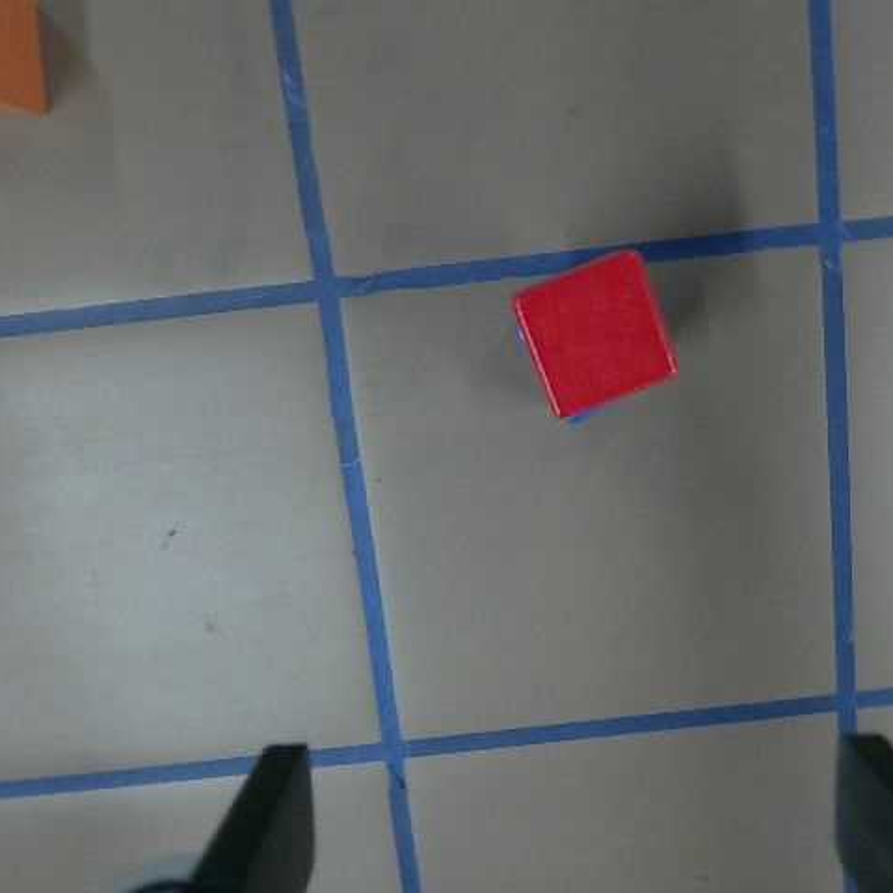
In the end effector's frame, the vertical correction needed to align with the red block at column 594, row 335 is 8.0 centimetres up.
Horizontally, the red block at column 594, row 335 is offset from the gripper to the right.
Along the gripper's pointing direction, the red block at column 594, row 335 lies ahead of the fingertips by 16.8 centimetres.
